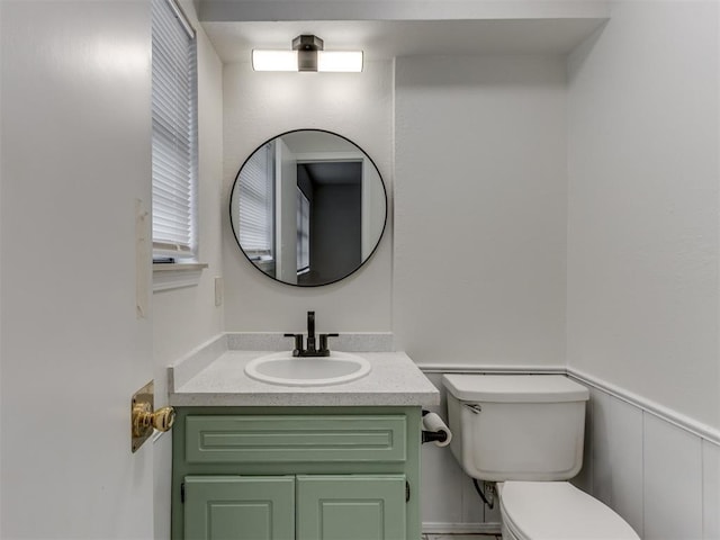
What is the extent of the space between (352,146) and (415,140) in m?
0.28

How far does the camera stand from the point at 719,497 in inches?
43.8

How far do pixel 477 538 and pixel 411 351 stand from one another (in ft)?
2.75

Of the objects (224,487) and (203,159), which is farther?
(203,159)

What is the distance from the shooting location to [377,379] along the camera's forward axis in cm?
148

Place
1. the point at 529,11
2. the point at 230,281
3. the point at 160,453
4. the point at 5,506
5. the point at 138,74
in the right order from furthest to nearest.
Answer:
the point at 230,281, the point at 529,11, the point at 160,453, the point at 138,74, the point at 5,506

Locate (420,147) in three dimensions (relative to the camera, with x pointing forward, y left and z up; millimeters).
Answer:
(1875, -266, 540)

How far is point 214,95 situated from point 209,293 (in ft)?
2.73

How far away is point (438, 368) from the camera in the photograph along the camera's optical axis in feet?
6.13

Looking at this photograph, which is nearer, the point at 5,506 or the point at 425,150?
the point at 5,506

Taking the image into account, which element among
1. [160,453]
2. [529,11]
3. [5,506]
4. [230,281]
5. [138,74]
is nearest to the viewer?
[5,506]

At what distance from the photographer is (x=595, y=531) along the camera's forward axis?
1.25m

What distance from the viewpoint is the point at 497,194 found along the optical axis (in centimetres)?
187

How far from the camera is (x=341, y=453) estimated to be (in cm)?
135

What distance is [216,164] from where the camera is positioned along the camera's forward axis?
5.98ft

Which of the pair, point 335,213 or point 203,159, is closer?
point 203,159

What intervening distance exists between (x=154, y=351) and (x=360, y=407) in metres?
0.64

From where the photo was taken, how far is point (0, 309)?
40 centimetres

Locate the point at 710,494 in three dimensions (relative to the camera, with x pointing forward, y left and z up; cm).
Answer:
(114, -95, -61)

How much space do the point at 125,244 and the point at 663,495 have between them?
1631 millimetres

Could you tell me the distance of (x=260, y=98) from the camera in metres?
1.91

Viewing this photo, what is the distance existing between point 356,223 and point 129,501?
1439 mm

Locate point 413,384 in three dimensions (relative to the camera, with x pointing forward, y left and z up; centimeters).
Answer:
(143, -18, -38)
